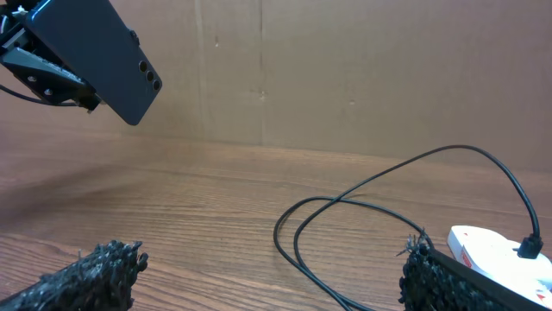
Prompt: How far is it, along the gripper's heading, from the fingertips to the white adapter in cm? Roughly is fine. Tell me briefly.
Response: About 15 cm along the axis.

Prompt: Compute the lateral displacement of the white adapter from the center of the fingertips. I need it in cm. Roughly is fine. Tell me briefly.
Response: For the white adapter: 22 cm to the right.

